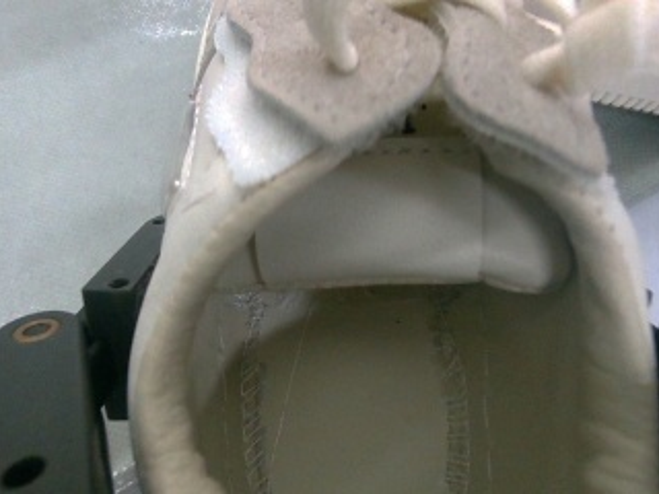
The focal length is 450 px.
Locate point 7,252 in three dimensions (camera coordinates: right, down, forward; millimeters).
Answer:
(-92, 1, 124)

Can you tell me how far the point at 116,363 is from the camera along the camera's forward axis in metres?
0.074

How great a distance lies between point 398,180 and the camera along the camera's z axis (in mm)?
66

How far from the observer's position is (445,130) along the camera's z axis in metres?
0.066

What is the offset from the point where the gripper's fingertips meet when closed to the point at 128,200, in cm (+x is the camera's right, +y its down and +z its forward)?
(-6.1, -0.9, 2.1)

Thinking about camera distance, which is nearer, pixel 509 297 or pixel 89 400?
pixel 89 400

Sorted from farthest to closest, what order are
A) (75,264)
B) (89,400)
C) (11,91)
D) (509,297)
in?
(11,91), (75,264), (509,297), (89,400)

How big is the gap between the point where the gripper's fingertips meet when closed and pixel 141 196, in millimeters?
62

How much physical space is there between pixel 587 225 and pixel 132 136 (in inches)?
5.05

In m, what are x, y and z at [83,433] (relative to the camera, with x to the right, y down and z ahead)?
(-0.028, 0.021, 0.050)

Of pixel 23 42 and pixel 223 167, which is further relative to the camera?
pixel 23 42

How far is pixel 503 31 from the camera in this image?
0.214ft

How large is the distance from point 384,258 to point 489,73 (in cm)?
2.9

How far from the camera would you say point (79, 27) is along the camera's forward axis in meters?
0.154

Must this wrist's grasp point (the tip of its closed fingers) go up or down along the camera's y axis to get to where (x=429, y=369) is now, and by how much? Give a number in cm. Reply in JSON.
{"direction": "down", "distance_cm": 3.2}

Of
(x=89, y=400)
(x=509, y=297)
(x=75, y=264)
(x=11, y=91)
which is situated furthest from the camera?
(x=11, y=91)

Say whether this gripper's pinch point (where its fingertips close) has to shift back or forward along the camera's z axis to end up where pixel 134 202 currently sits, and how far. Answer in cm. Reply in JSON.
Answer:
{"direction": "forward", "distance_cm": 2.1}

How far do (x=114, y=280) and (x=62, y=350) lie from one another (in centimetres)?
1.5

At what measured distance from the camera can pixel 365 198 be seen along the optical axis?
67mm

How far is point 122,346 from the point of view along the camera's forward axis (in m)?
0.074

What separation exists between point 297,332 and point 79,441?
0.058 meters

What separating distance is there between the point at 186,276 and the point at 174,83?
0.364 ft

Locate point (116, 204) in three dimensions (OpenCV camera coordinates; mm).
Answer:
(-63, -12, 130)

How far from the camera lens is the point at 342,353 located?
0.103 meters

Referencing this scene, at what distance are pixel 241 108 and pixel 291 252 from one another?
0.022 metres

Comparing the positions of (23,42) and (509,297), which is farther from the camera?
(23,42)

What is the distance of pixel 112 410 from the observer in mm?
74
